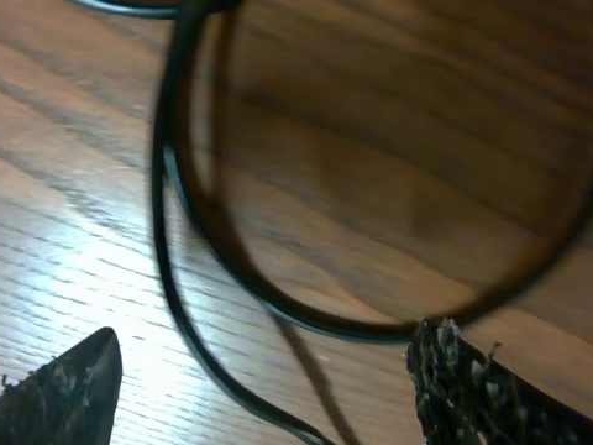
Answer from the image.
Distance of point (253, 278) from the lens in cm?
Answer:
Around 12.8 cm
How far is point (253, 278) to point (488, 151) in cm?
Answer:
Around 8.1 cm
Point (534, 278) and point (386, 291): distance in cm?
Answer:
Around 4.8 cm
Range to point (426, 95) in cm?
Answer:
Around 11.8 cm
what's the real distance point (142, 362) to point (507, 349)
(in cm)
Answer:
Around 12.5 cm
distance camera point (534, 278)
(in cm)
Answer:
Around 13.8 cm
